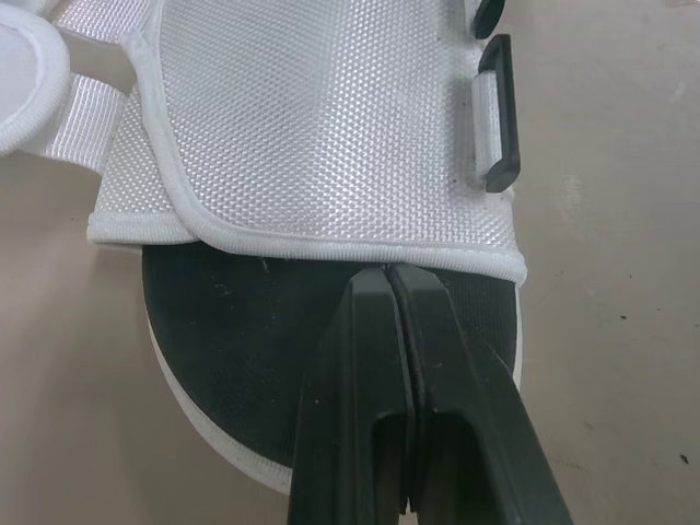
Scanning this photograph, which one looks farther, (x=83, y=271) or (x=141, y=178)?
(x=83, y=271)

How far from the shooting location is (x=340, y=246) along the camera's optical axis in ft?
0.316

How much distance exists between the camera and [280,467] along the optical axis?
8.6 centimetres

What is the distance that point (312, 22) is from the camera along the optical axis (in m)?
0.113

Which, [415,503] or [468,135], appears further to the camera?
[468,135]

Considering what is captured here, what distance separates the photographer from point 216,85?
112 millimetres

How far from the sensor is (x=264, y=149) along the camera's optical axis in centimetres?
10.4

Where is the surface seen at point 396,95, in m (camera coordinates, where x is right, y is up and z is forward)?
(0.011, 0.042, 0.109)

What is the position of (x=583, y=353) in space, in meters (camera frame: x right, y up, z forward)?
(0.060, -0.024, 0.110)

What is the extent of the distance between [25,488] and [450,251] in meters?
0.123

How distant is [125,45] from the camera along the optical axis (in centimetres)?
11.8

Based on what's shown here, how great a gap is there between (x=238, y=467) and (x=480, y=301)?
63mm

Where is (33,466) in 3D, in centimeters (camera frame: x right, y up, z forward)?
(-8.4, -5.4, 11.1)

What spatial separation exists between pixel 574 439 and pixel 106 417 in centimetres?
11.9

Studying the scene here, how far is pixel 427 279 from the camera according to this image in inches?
3.28

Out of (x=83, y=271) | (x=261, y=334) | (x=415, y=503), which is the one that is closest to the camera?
(x=415, y=503)

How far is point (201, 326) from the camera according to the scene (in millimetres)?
97

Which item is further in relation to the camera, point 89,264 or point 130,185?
point 89,264

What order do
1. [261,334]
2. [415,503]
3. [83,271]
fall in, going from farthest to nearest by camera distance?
[83,271]
[261,334]
[415,503]

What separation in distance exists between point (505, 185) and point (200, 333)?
77 mm

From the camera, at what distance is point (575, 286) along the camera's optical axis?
121 mm

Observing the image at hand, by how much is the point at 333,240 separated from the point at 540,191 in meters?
0.083

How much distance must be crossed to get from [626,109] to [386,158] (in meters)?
0.116
